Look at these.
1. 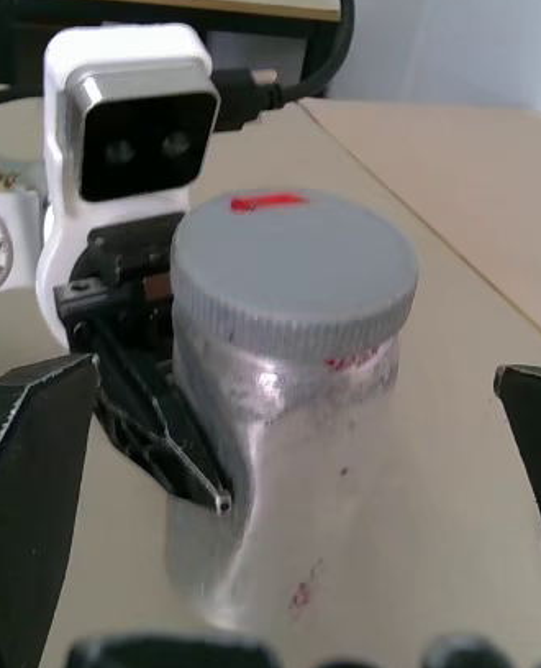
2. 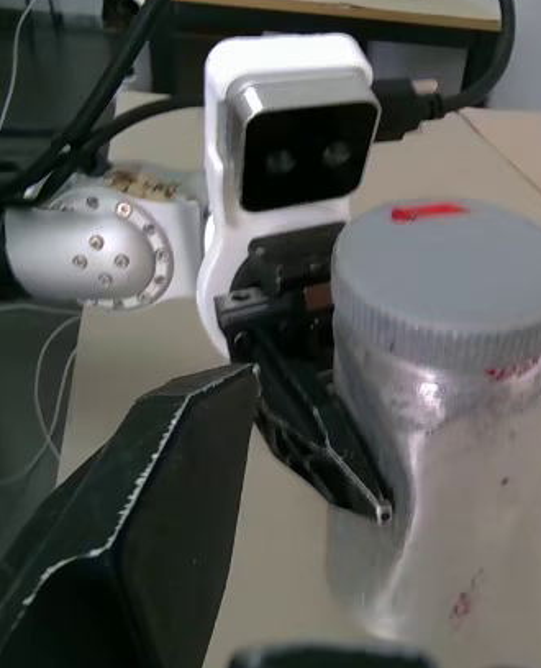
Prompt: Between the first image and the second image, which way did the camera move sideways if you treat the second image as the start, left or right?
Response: right

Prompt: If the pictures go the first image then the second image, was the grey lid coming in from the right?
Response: no

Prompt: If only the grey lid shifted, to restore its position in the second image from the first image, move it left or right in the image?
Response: right

